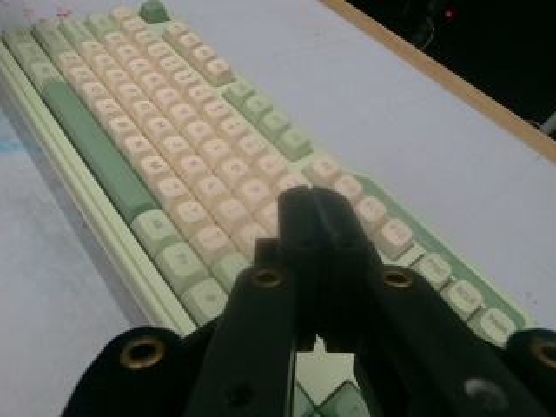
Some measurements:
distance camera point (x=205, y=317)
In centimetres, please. Approximately 16.1 centimetres.
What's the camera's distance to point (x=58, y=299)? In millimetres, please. The camera is 179 millimetres from point (x=58, y=299).
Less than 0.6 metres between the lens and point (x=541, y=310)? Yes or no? yes
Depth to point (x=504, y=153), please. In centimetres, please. 35.9 centimetres or so.
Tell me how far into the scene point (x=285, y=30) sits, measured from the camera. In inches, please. The depth is 16.6 inches.
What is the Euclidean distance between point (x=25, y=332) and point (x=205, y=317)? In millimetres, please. Straight line: 82 millimetres.
